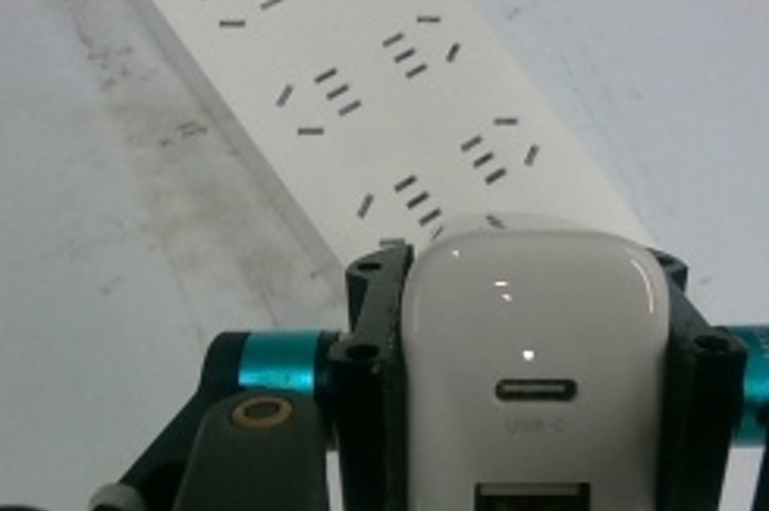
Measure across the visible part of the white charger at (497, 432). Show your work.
Actual size ≈ 3.4 cm
Edges: (409, 432), (657, 432)
Apparent size = 657 − 409 = 248 px
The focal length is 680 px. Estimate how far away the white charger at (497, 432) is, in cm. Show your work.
Depth = focal length × actual size ÷ apparent size = 680 × 3.4 ÷ 248 = 9.3 cm
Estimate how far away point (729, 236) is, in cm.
25.5
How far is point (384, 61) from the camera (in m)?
0.212
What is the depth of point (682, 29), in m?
0.271
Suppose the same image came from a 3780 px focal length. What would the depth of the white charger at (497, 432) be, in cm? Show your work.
Depth = focal length × actual size ÷ apparent size = 3780 × 3.4 ÷ 248 = 51.8 cm
